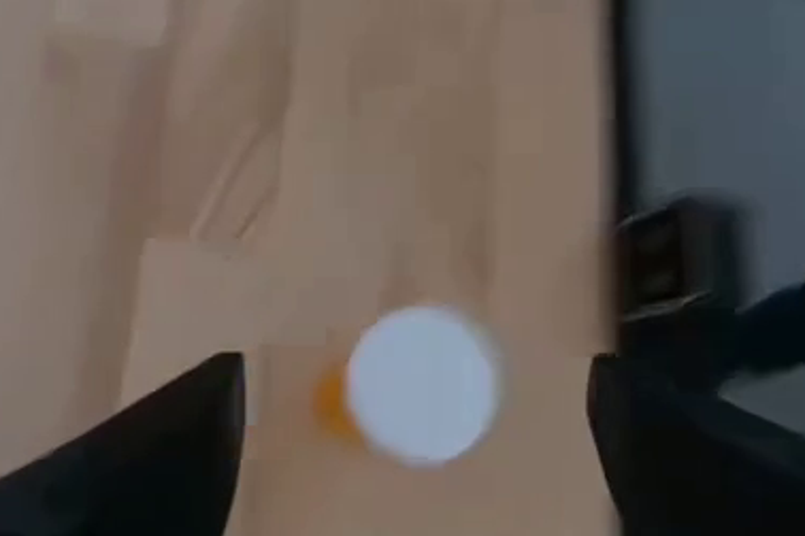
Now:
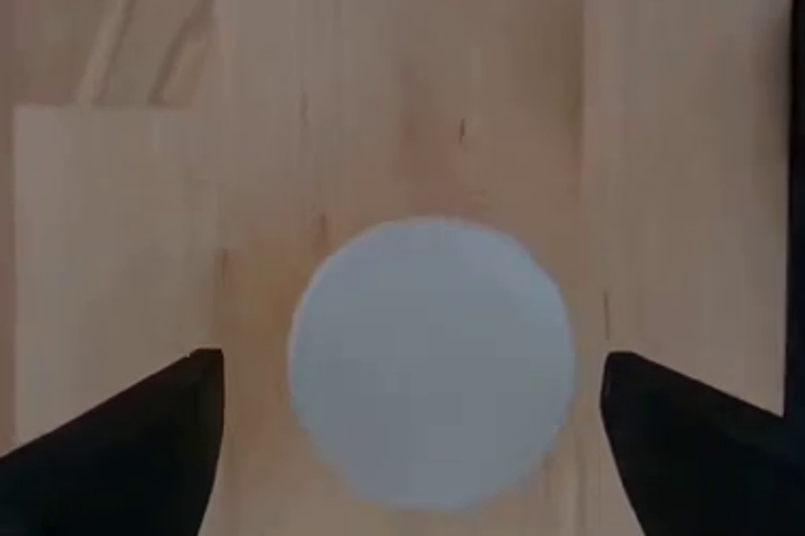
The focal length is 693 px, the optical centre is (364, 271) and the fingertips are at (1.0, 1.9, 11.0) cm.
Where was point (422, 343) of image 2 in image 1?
[422, 383]
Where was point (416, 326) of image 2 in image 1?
[419, 373]
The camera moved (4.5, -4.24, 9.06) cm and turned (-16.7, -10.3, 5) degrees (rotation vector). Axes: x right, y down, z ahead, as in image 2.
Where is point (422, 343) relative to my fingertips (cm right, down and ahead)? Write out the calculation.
Match in image 1: (422, 383)
Lens distortion: small
With the camera's turn undone = (422, 383) rotated by (16.7, 10.3, -5) degrees = (552, 168)
Shift in y = 168 - 343 = -175 px
Pixels from centre = 168 - 271 = -103 px
Depth = (focal length · move down - pixels from centre · move ahead) / shift = (693 · (-4.24) - (-103) · 9.06) / (-175) = (-2938.32 - (-933.18)) / (-175) = -2005.14 / (-175) = 11.5 cm
Right of the camera = (x - centre x) · depth / focal length = (422 - 364) · 11.5 / 693 = 1.0 cm
Down from the camera = (y - centre y) · depth / focal length = (343 - 271) · 11.5 / 693 = 1.2 cm
From the fingertips = (right, down, depth) - fingertips = (1.0, 1.2, 11.5) - (1.0, 1.9, 11.0) = (0.0, -0.7, 0.5) cm
Between the fingers? maybe
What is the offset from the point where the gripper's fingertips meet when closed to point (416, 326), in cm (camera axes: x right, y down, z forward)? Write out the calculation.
Match in image 1: (419, 373)
Lens distortion: small
With the camera's turn undone = (419, 373) rotated by (16.7, 10.3, -5) degrees = (548, 158)
Shift in y = 158 - 326 = -168 px
Pixels from centre = 158 - 271 = -113 px
Depth = (focal length · move down - pixels from centre · move ahead) / shift = (693 · (-4.24) - (-113) · 9.06) / (-168) = (-2938.32 - (-1023.78)) / (-168) = -1914.54 / (-168) = 11.4 cm
Right of the camera = (x - centre x) · depth / focal length = (416 - 364) · 11.4 / 693 = 0.9 cm
Down from the camera = (y - centre y) · depth / focal length = (326 - 271) · 11.4 / 693 = 0.9 cm
From the fingertips = (right, down, depth) - fingertips = (0.9, 0.9, 11.4) - (1.0, 1.9, 11.0) = (-0.1, -1.0, 0.4) cm
Between the fingers? maybe
